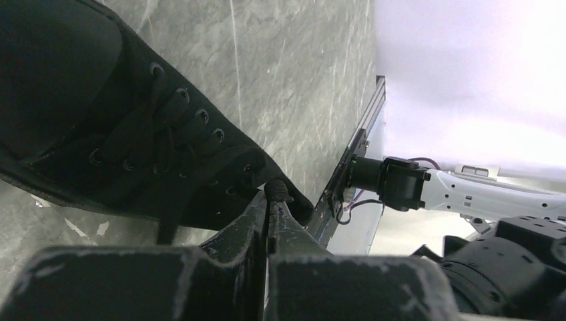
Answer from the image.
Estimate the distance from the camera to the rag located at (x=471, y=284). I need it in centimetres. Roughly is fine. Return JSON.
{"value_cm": null}
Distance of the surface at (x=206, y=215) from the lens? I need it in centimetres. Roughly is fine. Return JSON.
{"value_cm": 20}
